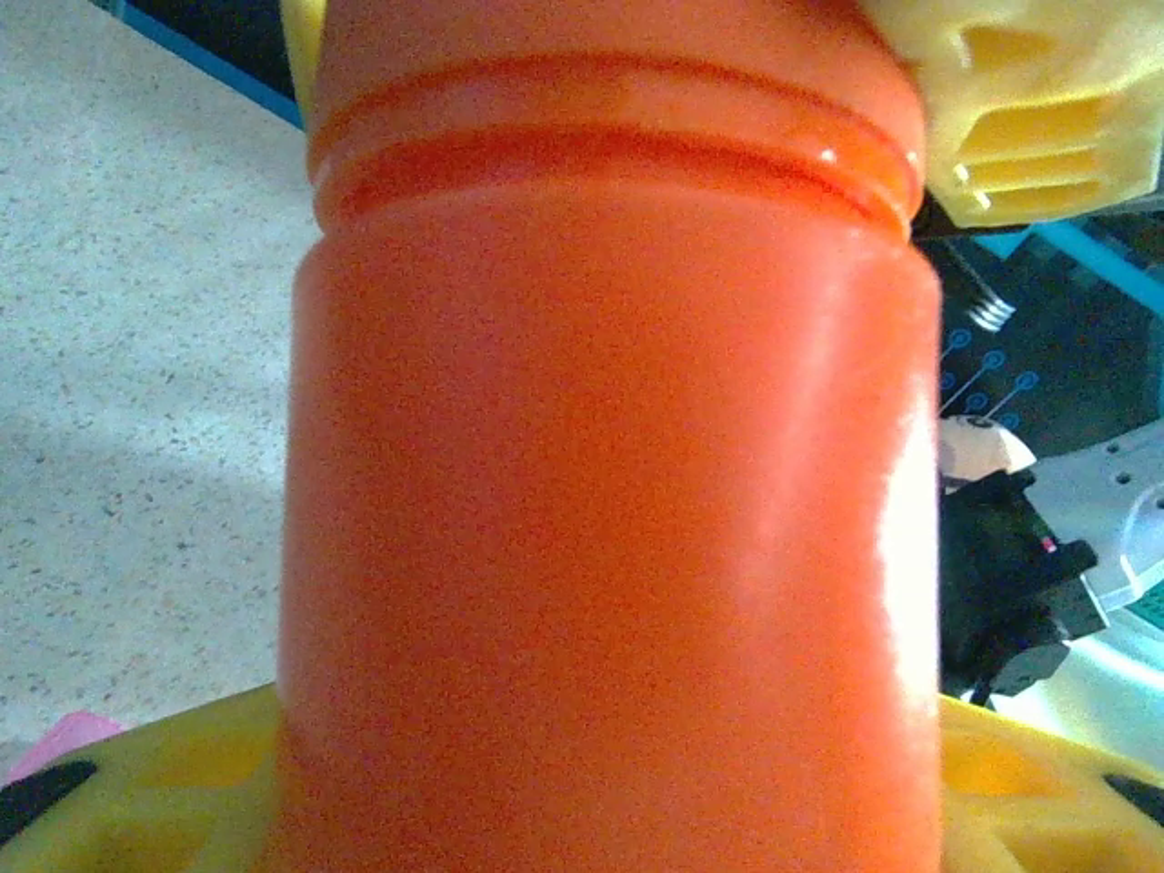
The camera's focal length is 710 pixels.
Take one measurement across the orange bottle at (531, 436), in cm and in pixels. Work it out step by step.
Actual span ≈ 4.7 cm
Edges: (291, 436), (930, 436)
Span in the image = 930 - 291 = 639 px
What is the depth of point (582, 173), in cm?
4.5
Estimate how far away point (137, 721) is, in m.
0.241
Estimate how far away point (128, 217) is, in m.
0.418
